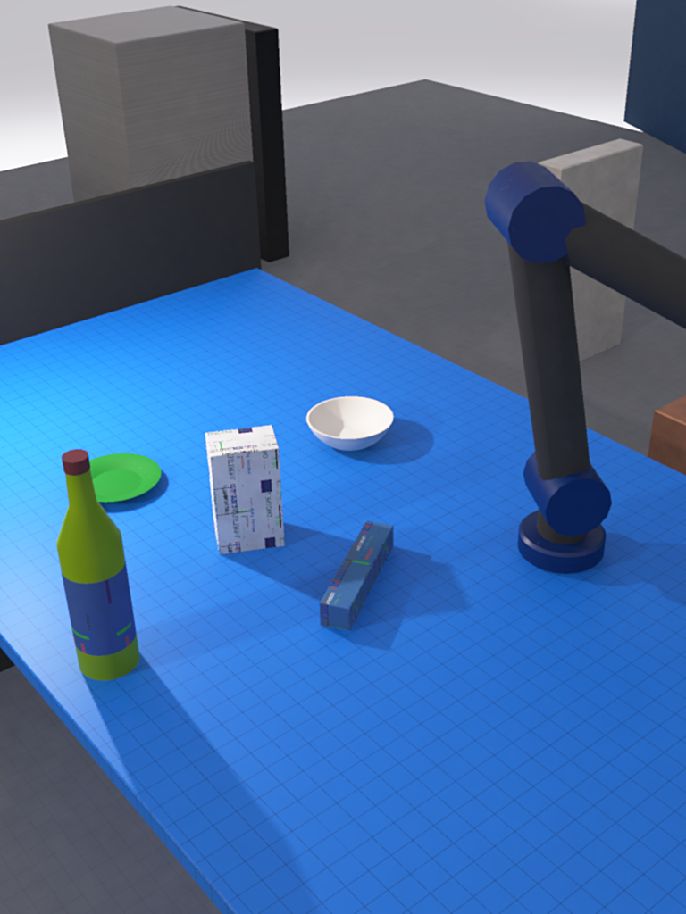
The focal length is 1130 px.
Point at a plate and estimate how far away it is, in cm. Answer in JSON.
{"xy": [122, 476], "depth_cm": 178.9}
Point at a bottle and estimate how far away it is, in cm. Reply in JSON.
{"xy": [95, 578], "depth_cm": 130.8}
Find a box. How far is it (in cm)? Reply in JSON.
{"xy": [356, 576], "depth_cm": 149.7}
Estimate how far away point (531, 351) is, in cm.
140.5
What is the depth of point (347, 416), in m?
1.913
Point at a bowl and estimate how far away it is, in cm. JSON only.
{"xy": [349, 422], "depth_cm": 191.1}
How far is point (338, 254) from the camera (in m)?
4.732
